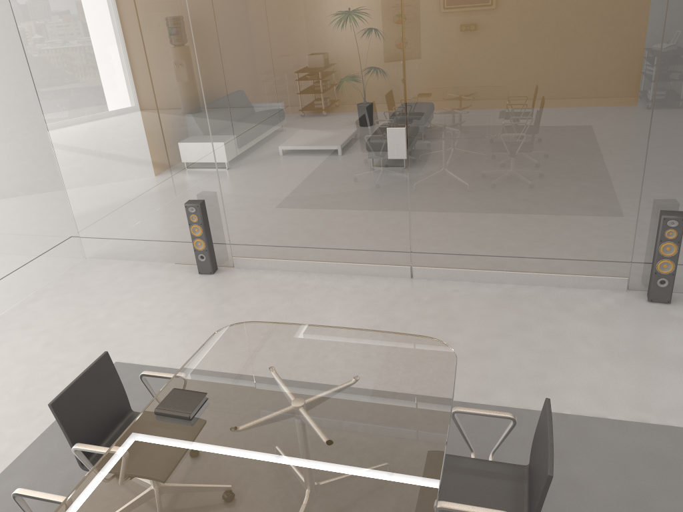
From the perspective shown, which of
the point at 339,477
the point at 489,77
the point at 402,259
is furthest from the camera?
the point at 402,259

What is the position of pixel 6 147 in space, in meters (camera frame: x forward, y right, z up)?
(5.15, -2.92, 0.94)

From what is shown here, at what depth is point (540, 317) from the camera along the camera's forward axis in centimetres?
443

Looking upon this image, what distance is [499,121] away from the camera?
4378mm

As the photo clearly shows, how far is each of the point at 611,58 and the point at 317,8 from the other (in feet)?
6.88

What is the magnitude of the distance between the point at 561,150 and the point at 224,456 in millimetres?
3275

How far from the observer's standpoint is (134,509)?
2.17m

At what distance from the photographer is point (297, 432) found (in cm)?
247

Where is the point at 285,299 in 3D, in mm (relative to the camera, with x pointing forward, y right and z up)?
(5007, -477, -364)

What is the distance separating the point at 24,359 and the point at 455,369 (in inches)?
135

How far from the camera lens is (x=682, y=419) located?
11.0 feet

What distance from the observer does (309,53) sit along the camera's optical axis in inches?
179

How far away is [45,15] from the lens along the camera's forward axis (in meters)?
5.05

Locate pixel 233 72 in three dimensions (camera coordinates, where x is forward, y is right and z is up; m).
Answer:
(4.79, -0.88, 1.49)

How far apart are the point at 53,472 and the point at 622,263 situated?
165 inches

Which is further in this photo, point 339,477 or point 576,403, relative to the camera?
point 576,403

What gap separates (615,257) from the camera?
4.57 m

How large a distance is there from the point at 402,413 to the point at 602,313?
2.55m

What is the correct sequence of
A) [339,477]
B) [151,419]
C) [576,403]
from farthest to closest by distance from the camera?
[576,403] > [151,419] > [339,477]

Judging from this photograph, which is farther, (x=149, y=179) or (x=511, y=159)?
(x=149, y=179)

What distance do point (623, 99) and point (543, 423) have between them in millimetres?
2703

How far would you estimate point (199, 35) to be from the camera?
4.74 m

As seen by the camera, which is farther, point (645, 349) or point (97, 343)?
point (97, 343)
